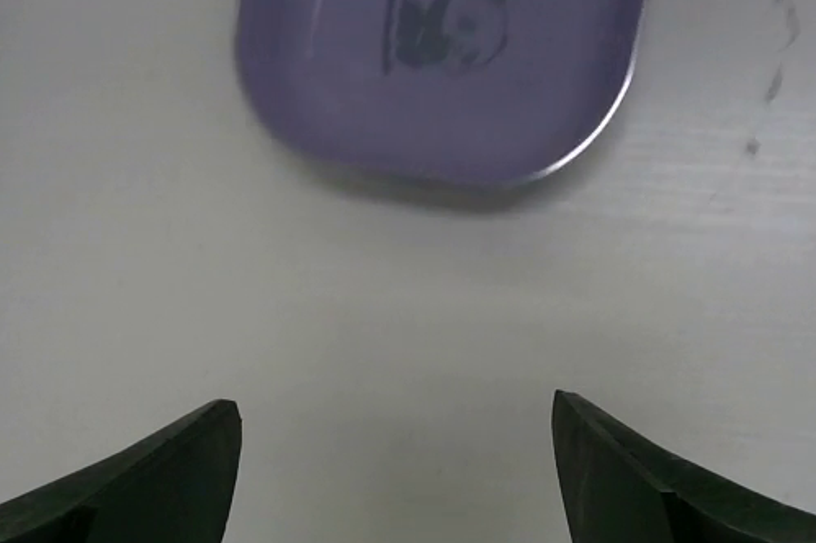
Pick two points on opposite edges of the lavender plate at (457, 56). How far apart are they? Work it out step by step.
Physical size ≈ 14.0 cm
Opposite edges: (237, 58), (632, 58)
Size in pixels = 632 − 237 = 395 px
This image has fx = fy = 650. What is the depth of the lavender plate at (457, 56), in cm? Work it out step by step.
Depth = focal length × physical size ÷ size in pixels = 650 × 14.0 ÷ 395 = 23.0 cm
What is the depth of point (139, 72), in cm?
28.8
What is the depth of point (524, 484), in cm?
25.4
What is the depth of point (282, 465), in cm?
28.3
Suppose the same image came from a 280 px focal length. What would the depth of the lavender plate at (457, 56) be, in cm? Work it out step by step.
Depth = focal length × physical size ÷ size in pixels = 280 × 14.0 ÷ 395 = 9.9 cm
